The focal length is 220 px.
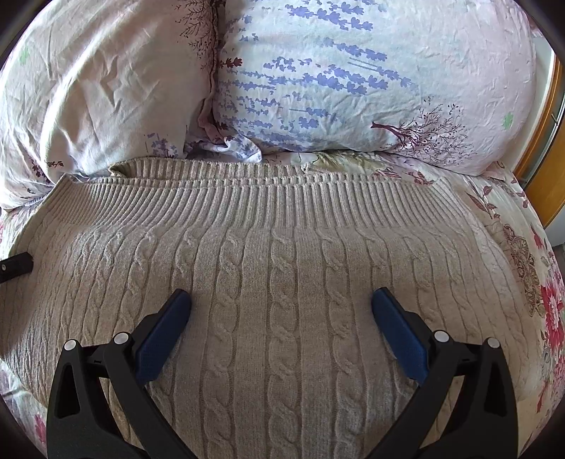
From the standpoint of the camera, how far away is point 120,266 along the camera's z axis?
108 mm

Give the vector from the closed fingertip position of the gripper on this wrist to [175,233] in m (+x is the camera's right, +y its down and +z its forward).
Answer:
(-0.072, -0.034, 0.004)

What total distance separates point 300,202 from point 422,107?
0.141m

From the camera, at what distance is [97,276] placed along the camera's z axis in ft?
0.330

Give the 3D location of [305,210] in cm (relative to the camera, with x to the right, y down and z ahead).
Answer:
(1.7, -1.3, 15.4)

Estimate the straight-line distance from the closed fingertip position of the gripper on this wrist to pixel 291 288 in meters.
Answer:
0.020

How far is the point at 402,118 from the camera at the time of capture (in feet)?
0.509

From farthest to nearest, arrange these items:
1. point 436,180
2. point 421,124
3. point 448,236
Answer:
point 436,180 > point 421,124 > point 448,236

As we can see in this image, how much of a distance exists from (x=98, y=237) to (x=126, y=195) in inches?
1.90

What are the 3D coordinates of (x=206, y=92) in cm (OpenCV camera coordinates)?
(-6.9, -12.5, 16.2)

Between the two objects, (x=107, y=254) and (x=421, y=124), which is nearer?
(x=107, y=254)

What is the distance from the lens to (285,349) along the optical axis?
0.295ft

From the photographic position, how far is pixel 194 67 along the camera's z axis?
0.434 ft

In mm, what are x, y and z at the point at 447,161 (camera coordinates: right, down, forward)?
(197, -81, 195)

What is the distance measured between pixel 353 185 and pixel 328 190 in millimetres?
26

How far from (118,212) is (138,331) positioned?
0.124m

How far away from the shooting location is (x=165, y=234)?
0.131m

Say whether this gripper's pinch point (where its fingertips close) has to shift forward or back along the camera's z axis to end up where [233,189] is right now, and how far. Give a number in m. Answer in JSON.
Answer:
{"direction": "forward", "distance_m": 0.037}

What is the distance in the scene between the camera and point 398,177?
191mm

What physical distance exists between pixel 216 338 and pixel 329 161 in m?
0.176

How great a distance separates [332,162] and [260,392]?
0.627 ft

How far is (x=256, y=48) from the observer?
12.9 centimetres

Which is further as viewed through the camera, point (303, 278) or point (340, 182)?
point (340, 182)

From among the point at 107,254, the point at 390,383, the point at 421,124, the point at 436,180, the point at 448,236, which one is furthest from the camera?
the point at 436,180

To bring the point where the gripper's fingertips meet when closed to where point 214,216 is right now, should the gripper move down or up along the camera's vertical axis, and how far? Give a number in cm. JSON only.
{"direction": "up", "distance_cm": 4.6}

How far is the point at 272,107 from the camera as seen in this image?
0.542 ft

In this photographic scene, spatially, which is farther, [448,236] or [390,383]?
[448,236]
